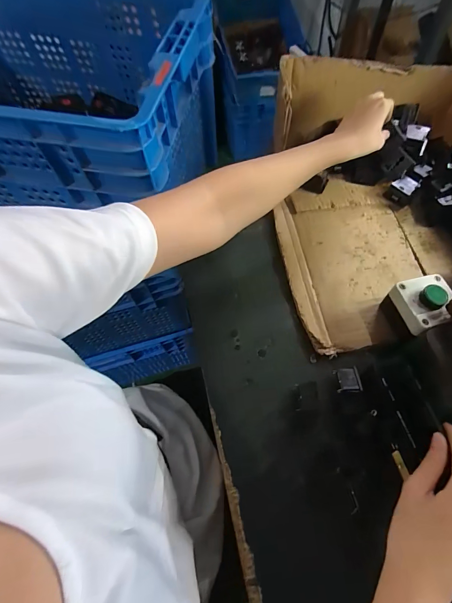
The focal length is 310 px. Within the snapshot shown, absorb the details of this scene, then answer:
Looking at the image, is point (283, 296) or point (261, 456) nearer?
point (261, 456)

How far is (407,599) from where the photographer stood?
0.675 ft

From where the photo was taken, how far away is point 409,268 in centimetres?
42.5

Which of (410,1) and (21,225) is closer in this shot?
(21,225)

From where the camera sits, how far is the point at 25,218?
0.200 metres

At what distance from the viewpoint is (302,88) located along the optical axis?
47.9 centimetres

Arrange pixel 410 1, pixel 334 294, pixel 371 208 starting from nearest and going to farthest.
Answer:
pixel 334 294 < pixel 371 208 < pixel 410 1

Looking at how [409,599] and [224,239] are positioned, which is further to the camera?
[224,239]

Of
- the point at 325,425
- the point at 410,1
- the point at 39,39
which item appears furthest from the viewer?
the point at 410,1

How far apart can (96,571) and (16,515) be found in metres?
0.059

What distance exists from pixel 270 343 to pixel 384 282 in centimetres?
19.1

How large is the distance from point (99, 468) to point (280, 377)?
0.708 ft

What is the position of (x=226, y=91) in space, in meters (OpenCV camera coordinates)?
(0.017, -0.859, 1.297)

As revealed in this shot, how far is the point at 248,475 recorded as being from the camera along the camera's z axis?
326mm

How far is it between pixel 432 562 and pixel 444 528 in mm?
30

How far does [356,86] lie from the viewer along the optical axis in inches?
18.52

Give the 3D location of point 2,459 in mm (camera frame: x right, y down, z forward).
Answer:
(-105, 76, 161)

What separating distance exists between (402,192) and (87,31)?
23.58 inches

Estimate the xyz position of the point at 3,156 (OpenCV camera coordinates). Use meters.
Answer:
(-0.258, -0.171, 0.407)

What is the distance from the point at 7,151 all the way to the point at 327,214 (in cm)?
41.9

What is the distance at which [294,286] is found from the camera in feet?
1.360

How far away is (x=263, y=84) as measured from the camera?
4.086 feet

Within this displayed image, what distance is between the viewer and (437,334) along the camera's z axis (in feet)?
1.019
